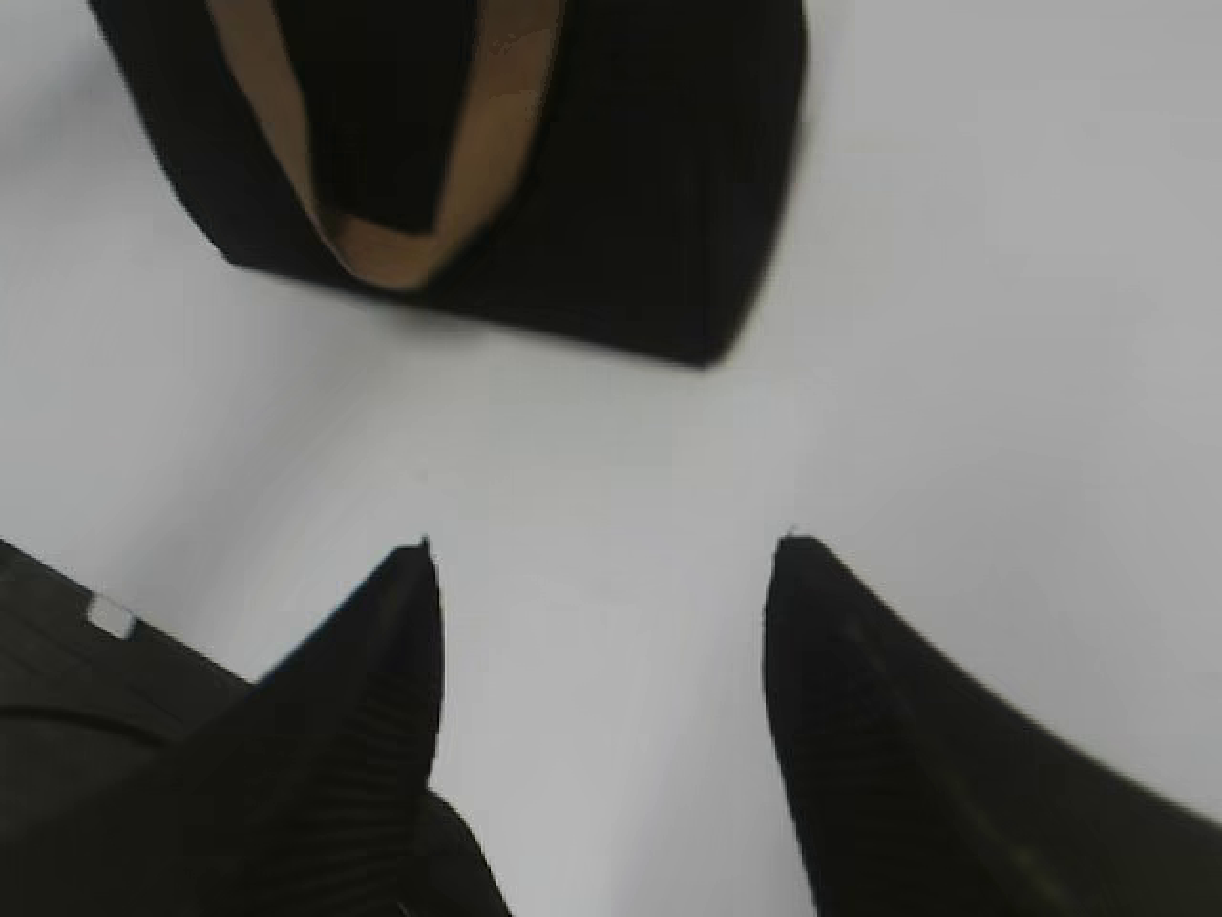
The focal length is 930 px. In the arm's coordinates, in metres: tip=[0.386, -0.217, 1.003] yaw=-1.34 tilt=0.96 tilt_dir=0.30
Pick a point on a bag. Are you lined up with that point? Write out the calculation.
Bag: at (566, 167)
Going straight down, the gripper lands at: (665, 839)
Offset right in the picture ≈ -0.022 m
Offset up in the picture ≈ 0.207 m
Picture right, in the arm's axes = (cos(yaw), sin(yaw)) = (cos(-1.34), sin(-1.34)) = (0.229, -0.973)
Picture up, in the arm's axes = (-sin(yaw), cos(yaw)) = (0.973, 0.229)
Move = offset right × picture right + offset up × picture up = -0.022 × (0.229, -0.973) + 0.207 × (0.973, 0.229) = (0.196, 0.069) m
New position = tip + move = (0.386, -0.217) + (0.196, 0.069) = (0.582, -0.148) m
Length of the move = √(0.196² + 0.069²) = 0.208 m
Lined up (within 0.02 m)? 0.208 ≥ 0.02, so no
